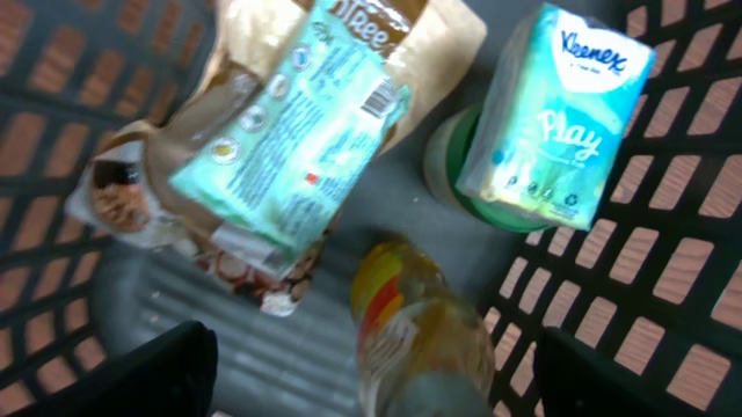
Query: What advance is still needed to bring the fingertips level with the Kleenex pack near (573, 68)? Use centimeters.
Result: The Kleenex pack near (573, 68) is 7.4 centimeters ahead.
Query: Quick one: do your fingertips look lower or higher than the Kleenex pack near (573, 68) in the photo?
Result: In the photo, the fingertips appear lower than the Kleenex pack near (573, 68).
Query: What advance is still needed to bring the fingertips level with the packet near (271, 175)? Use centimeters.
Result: The packet near (271, 175) is 9.9 centimeters ahead.
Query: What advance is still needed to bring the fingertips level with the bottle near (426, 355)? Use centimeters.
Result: The bottle near (426, 355) is 1.4 centimeters ahead.
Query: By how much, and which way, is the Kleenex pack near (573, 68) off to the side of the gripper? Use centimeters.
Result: Should be 7.4 centimeters right.
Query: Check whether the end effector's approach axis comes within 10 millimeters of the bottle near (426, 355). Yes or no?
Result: No
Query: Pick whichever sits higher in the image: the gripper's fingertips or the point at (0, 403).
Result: In the image, the gripper's fingertips appear higher than the point at (0, 403).
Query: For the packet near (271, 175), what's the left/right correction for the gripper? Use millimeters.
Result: Something like 47 millimeters left.
